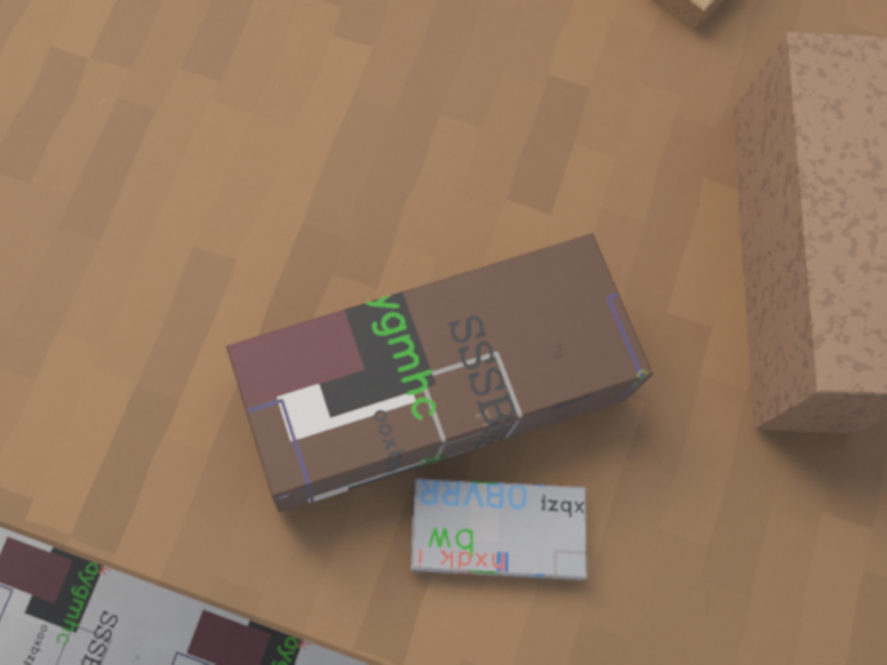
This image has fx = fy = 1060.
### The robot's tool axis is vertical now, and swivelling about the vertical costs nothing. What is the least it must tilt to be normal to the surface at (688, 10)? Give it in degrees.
90

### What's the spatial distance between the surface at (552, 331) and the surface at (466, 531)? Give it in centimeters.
8.3

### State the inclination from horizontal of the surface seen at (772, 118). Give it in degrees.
90

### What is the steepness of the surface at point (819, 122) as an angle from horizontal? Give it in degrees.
0

